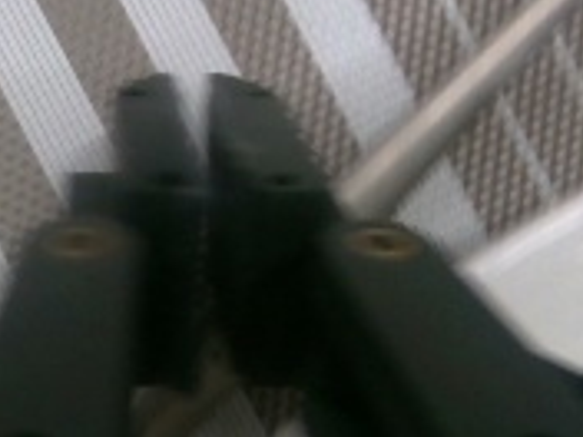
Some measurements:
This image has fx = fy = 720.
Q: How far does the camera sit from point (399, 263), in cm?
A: 7.8 centimetres.
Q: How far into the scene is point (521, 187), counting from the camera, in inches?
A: 4.8 inches.
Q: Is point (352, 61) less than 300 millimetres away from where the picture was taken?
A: Yes.
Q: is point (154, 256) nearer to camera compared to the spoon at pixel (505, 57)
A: Yes.
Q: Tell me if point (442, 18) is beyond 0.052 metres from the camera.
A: Yes.
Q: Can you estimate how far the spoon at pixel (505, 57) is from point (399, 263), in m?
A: 0.056 metres.
